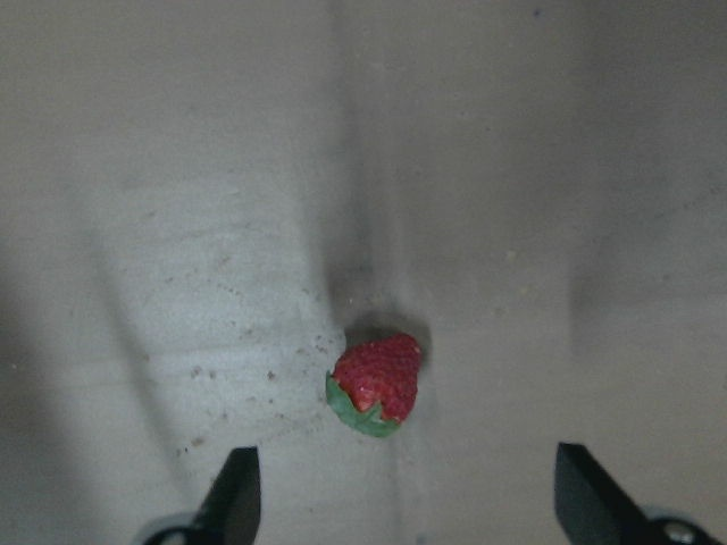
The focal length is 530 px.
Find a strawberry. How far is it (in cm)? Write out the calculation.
Position in the image: (372, 380)
Opposite edges: (364, 433), (377, 341)
Size in pixels = √((377 − 364)² + (433 − 341)²) = 93 px
Physical size ≈ 3.1 cm
Depth = focal length × physical size ÷ size in pixels = 530 × 3.1 ÷ 93 = 17.7 cm
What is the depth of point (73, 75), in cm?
17.0
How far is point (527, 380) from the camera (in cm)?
19.8
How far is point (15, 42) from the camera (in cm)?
16.7
